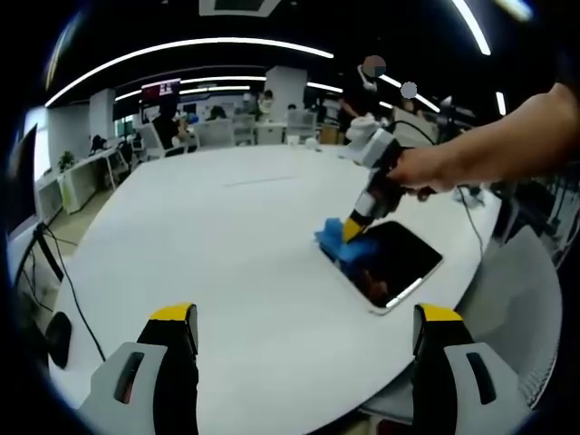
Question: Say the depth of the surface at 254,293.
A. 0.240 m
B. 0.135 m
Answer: A

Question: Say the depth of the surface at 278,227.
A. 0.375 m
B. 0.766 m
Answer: A

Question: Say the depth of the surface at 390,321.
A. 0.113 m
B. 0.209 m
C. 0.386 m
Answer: B

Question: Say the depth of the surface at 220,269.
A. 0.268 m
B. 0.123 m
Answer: A

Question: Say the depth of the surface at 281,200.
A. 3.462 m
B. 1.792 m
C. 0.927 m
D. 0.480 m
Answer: D

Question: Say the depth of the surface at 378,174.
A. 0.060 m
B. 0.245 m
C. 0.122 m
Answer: B

